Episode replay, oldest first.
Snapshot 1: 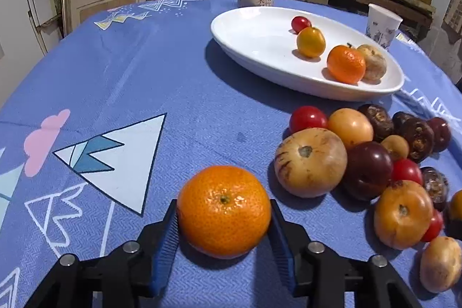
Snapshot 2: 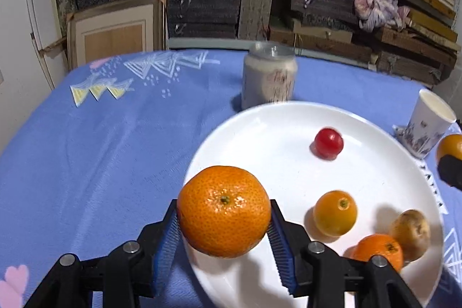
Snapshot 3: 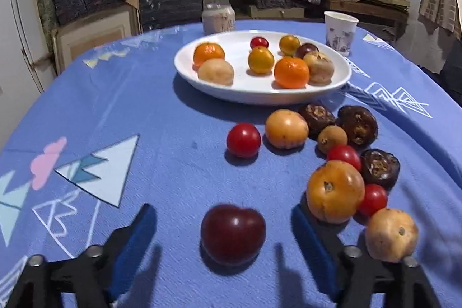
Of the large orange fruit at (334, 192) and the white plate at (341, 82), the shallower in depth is the large orange fruit.
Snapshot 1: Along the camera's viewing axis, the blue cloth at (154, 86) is 214 mm out.
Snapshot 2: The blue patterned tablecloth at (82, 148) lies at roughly 239 mm from the camera.
